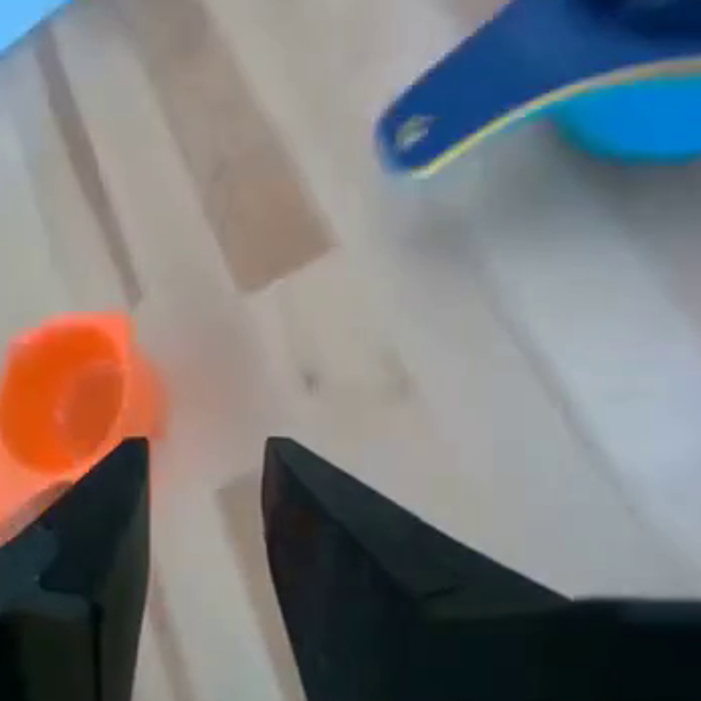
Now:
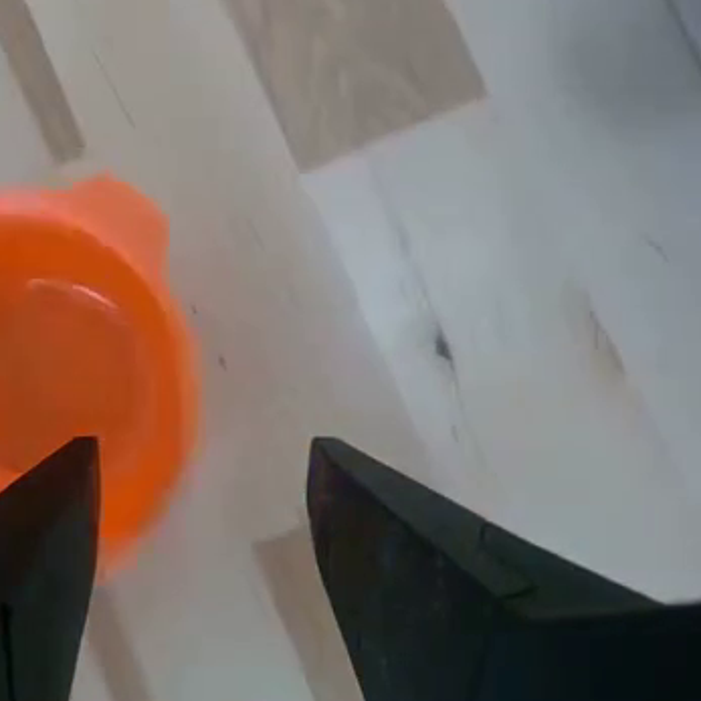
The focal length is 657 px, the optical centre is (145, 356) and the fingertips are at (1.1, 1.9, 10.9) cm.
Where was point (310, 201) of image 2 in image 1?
[247, 311]
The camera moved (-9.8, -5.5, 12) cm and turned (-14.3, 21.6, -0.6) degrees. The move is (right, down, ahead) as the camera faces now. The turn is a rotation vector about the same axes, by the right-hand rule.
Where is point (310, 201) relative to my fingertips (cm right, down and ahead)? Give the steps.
Match in image 1: (247, 311)
Lens distortion: small
Corrected for the turn = (247, 311) rotated by (14.3, -21.6, 0.6) degrees = (-5, 136)
Disparity in x = -5 - 310 = -315 px
Pixels from centre = -5 - 145 = -150 px
Depth = (focal length * move right - pixels from centre * move ahead) / disparity = (657 * (-9.8) - (-150) * 12) / (-315) = (-6438.6 - (-1800)) / (-315) = -4638.6 / (-315) = 14.7 cm
Right of the camera = (x - centre x) * depth / focal length = (310 - 145) * 14.7 / 657 = 3.7 cm
Down from the camera = (y - centre y) * depth / focal length = (201 - 356) * 14.7 / 657 = -3.5 cm
Offset = (right, down, depth) - fingertips = (3.7, -3.5, 14.7) - (1.1, 1.9, 10.9) = (2.6, -5.4, 3.8) cm
If I closed now, would that point be between the fingertips? no
